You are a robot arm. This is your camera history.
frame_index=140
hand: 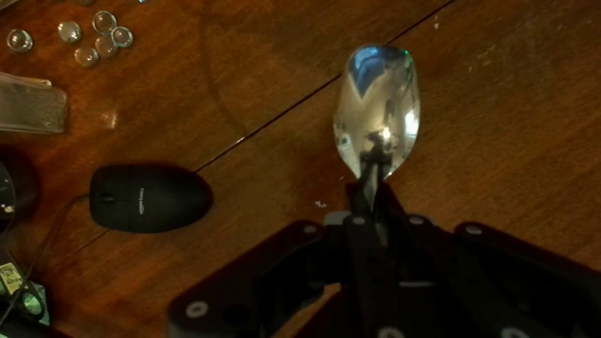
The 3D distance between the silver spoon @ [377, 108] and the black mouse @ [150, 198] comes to 22 centimeters.
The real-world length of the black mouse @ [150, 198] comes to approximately 11 centimeters.
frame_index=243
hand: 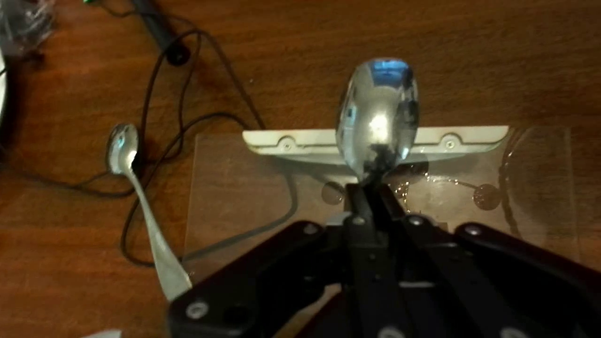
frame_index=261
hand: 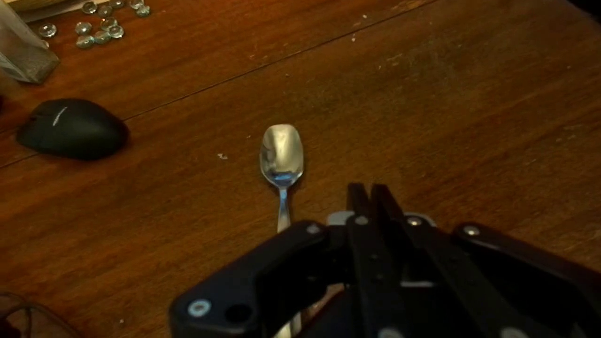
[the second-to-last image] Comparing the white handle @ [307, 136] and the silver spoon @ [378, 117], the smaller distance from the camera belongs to the silver spoon.
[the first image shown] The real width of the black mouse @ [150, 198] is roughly 6 centimeters.
